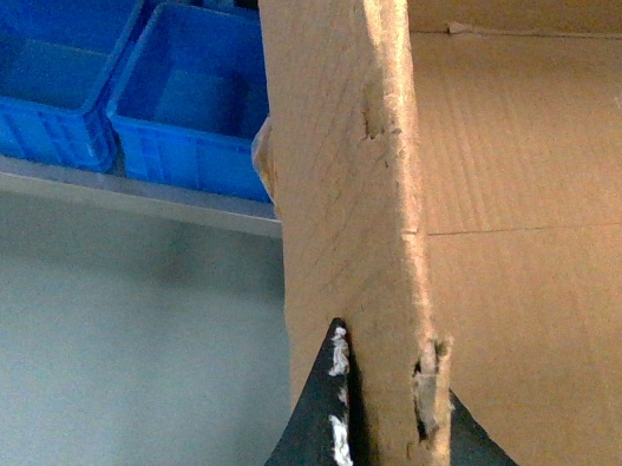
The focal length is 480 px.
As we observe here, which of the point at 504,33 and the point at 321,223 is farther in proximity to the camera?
the point at 504,33

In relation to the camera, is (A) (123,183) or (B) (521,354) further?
(A) (123,183)

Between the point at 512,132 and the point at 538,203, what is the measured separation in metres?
0.05

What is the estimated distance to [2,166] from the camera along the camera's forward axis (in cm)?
83.8

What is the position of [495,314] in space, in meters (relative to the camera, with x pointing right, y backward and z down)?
(0.106, -0.272, 0.047)

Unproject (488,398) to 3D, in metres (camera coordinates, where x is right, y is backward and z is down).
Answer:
(0.095, -0.254, 0.089)

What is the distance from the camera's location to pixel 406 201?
0.216 ft

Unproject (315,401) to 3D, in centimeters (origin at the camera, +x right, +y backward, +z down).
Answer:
(0.1, -6.9, 2.5)

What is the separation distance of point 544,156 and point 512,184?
0.116 feet

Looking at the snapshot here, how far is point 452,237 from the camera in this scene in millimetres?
283

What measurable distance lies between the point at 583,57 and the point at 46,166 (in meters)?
0.84

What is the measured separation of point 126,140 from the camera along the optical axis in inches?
30.30

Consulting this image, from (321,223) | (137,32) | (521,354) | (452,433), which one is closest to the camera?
(452,433)

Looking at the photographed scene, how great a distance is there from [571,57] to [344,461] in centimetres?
37.7

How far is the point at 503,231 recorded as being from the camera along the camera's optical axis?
290 mm

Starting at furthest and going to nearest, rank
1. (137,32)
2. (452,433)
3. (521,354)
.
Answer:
(137,32)
(521,354)
(452,433)

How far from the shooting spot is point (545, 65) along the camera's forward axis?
340 mm

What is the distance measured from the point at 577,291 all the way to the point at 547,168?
0.273ft

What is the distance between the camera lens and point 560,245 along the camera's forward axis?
0.965 ft

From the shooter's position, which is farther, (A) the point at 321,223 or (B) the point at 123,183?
(B) the point at 123,183

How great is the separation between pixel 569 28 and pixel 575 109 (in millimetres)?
63

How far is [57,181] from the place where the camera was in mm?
844

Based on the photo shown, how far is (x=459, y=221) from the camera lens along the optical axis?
28.7cm
